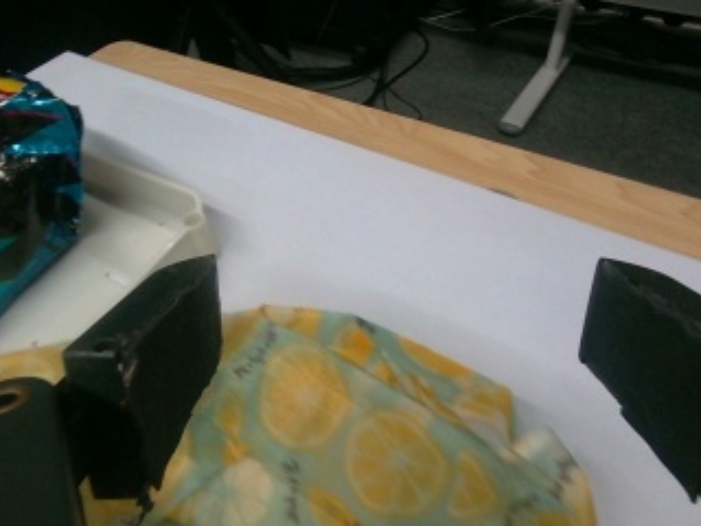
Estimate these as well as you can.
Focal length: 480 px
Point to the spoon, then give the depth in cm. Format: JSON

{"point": null, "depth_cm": null}

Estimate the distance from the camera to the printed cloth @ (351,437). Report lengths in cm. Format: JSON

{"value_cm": 23.0}

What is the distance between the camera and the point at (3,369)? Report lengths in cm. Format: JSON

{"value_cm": 22.0}

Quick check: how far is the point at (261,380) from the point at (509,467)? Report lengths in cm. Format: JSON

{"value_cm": 12.9}

